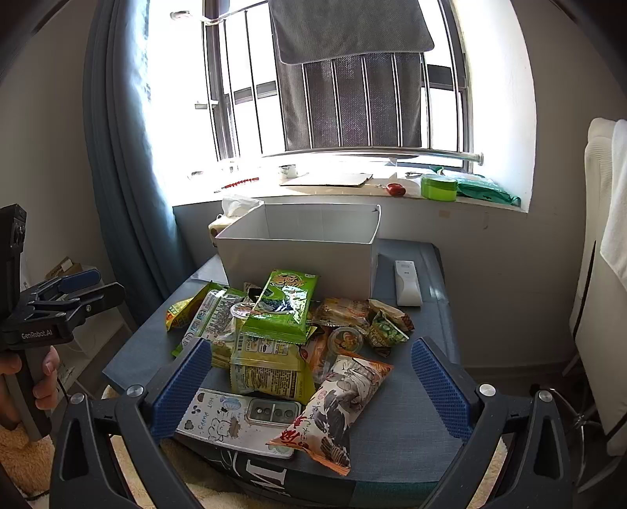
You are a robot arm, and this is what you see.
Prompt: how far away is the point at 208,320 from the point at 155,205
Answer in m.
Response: ~0.541 m

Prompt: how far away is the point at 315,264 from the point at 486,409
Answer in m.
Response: ~0.350 m

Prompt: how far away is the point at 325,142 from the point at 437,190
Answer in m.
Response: ~0.610 m

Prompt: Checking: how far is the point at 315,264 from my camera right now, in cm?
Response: ~39.4 cm

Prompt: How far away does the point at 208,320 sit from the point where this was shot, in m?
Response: ~0.356 m

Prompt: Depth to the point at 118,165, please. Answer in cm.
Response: ~54.5 cm

